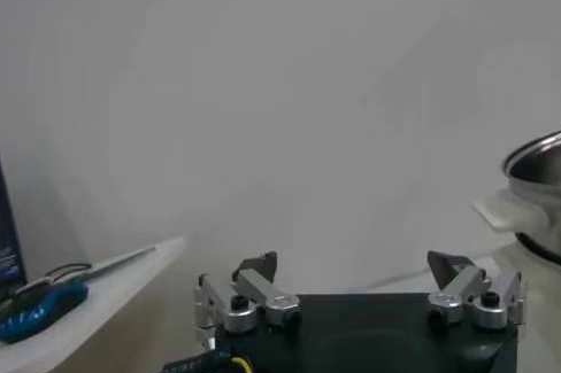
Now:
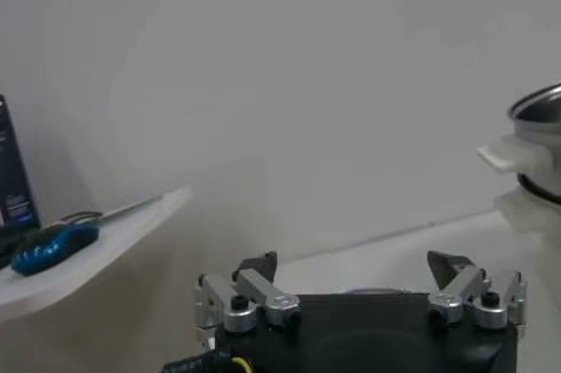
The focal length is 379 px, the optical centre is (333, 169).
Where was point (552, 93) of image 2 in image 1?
[543, 144]
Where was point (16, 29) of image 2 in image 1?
[14, 80]
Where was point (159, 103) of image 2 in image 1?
[153, 152]
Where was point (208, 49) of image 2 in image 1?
[204, 99]
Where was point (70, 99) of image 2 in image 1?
[64, 148]
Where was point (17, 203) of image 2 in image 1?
[4, 256]
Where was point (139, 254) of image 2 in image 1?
[129, 305]
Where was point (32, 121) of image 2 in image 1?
[24, 170]
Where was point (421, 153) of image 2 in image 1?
[416, 199]
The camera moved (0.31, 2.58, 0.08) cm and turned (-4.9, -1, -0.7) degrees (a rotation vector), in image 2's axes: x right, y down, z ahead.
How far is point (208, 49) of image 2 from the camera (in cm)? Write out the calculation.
Same point in image 1: (204, 99)
Lens distortion: small
With the camera's turn undone = (204, 99) rotated by (4.9, 1, 0.7) degrees = (210, 64)
Shift in y = 64 - 49 = 15 px
Pixels from centre = 64 - 169 = -105 px
Depth = (focal length * move down - pixels from centre * move ahead) / shift = (379 * 2.58 - (-105) * 0.08) / 15 = (977.82 - (-8.4)) / 15 = 986.22 / 15 = 65.7 cm
